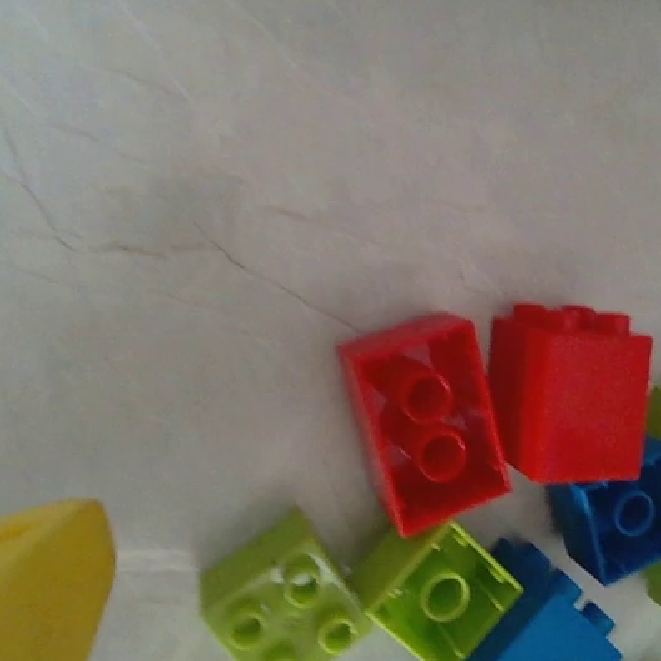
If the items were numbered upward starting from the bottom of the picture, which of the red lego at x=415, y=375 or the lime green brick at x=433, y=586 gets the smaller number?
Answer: the lime green brick
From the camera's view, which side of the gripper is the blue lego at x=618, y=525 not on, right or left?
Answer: left
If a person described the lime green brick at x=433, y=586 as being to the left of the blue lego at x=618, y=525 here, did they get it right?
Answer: yes
